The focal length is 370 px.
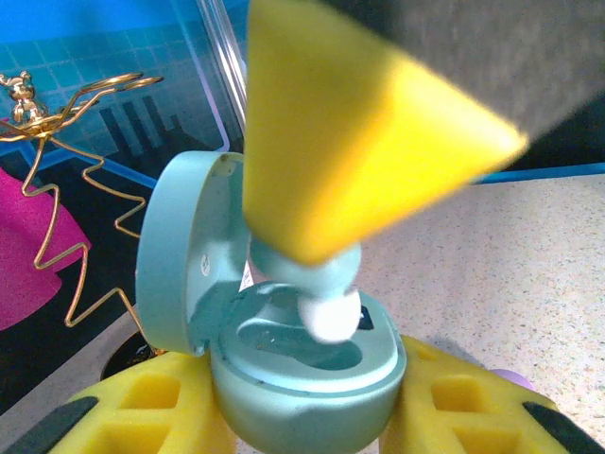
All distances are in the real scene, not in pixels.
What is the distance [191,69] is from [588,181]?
2.328 feet

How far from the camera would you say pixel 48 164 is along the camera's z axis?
1.658ft

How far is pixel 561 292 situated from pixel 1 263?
1.740ft

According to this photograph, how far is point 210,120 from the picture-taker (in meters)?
0.762

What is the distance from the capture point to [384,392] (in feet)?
0.198

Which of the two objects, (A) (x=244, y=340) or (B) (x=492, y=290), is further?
(B) (x=492, y=290)

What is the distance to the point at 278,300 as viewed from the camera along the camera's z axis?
82mm

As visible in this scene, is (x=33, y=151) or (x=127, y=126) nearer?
(x=33, y=151)

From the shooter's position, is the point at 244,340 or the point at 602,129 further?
the point at 602,129

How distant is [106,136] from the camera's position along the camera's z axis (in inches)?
22.67

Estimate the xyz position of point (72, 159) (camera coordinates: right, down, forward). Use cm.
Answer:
(-33.5, -9.8, 53.2)

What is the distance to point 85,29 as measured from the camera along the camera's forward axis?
0.554 meters

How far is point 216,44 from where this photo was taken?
0.760 metres

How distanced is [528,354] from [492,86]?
348 mm

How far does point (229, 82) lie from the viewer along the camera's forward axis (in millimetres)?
791

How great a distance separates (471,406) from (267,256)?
0.151 ft

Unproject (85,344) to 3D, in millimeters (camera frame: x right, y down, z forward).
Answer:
(-317, 173, 533)

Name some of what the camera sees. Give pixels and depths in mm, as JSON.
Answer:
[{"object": "charging case", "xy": [302, 393], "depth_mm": 57}, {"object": "lid", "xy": [180, 255], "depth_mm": 54}]
